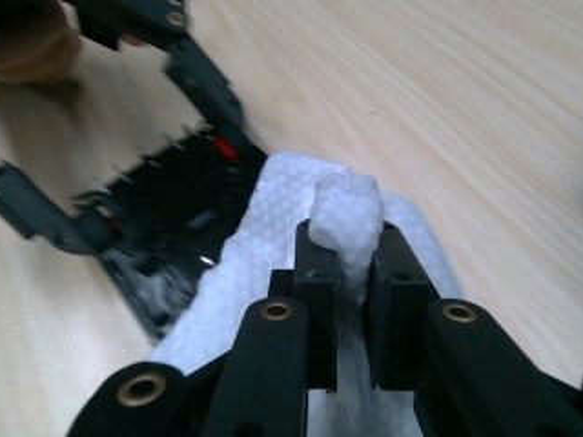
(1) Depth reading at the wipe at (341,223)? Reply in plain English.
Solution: It's roughly 3.3 in from the lens.
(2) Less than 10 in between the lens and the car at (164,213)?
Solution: Yes.
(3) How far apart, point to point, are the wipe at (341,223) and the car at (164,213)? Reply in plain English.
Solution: I get 3.3 in.
